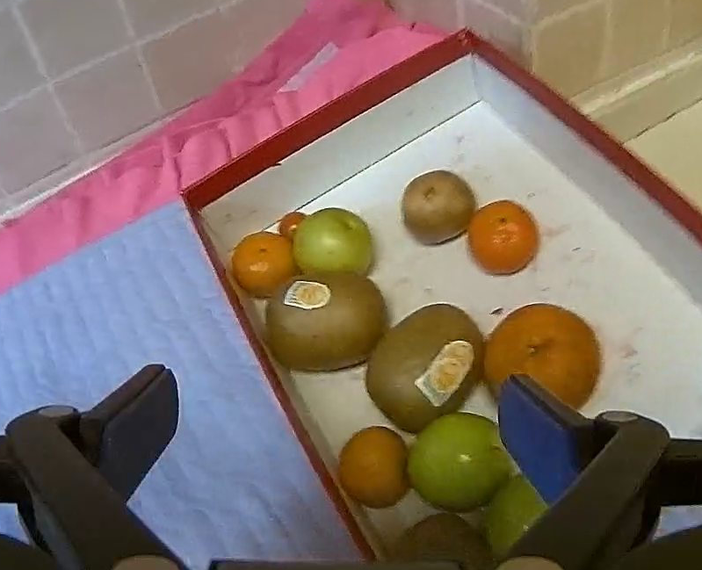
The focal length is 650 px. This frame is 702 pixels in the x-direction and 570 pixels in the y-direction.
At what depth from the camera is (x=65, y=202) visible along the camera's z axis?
1.560ft

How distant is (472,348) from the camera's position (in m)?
0.315

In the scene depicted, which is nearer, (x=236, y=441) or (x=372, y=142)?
(x=236, y=441)

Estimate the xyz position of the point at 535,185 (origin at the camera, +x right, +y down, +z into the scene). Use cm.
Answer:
(11.8, -6.2, 40.4)

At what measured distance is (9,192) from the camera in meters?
0.480

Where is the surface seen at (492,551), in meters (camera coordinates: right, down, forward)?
(0.061, 0.117, 0.265)

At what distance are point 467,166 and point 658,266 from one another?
0.145 metres

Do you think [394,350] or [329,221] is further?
[329,221]

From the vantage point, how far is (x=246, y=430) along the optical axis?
35.6 centimetres

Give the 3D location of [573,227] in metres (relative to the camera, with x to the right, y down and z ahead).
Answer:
(0.134, -0.033, 0.379)

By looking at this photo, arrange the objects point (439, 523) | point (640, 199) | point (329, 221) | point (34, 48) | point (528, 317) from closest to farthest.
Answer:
1. point (439, 523)
2. point (528, 317)
3. point (640, 199)
4. point (329, 221)
5. point (34, 48)

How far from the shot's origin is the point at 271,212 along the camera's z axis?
1.433 ft

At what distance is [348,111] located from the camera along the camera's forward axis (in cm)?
41.4

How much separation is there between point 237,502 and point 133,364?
12.2 centimetres

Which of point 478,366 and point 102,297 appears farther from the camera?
point 102,297

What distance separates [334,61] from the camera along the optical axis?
511 millimetres

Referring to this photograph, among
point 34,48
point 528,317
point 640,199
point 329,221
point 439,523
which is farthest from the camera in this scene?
point 34,48

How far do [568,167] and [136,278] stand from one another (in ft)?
0.982

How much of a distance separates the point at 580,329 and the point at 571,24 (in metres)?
0.235

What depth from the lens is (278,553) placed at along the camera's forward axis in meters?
0.307

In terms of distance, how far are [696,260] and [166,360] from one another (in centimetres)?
31.2

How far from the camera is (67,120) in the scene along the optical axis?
1.545ft

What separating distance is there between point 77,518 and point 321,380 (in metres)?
0.300
